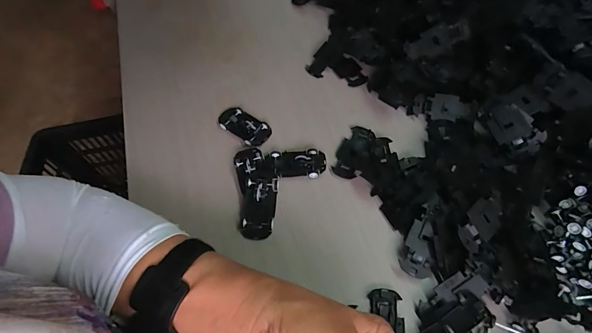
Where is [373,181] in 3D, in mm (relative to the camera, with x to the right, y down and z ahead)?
(73, 15, 330)

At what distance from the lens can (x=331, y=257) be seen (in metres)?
0.31

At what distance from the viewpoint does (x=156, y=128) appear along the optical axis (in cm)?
39.0

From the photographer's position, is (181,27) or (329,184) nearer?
(329,184)

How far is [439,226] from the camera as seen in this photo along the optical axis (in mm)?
292

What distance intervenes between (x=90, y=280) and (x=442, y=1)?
423mm

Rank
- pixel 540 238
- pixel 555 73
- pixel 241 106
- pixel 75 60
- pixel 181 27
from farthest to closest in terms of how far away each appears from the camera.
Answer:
pixel 75 60 > pixel 181 27 > pixel 241 106 > pixel 555 73 > pixel 540 238

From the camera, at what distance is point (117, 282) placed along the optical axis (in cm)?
25.2

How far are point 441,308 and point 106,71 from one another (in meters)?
1.49

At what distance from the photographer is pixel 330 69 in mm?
416

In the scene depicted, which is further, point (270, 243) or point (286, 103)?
point (286, 103)

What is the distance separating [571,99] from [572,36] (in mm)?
67

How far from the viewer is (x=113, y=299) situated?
255mm

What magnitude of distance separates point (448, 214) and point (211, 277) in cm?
19.7

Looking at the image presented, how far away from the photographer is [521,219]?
0.28m

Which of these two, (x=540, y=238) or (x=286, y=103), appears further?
(x=286, y=103)

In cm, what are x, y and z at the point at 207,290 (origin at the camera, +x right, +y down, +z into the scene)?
(-6.0, 8.4, 23.7)

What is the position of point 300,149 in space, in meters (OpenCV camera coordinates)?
(0.005, -0.018, 0.364)

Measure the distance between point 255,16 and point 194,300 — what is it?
38.8cm

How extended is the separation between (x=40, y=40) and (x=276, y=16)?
59.70 inches

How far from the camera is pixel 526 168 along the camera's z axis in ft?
0.95

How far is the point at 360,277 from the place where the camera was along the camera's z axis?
11.68 inches

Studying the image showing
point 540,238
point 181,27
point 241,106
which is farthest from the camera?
point 181,27
